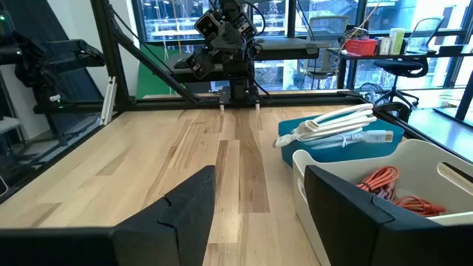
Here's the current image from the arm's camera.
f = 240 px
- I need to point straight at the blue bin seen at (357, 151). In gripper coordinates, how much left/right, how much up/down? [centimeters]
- Right 15.9 cm, then down 9.2 cm
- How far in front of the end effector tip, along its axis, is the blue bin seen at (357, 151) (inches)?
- 8.8 in
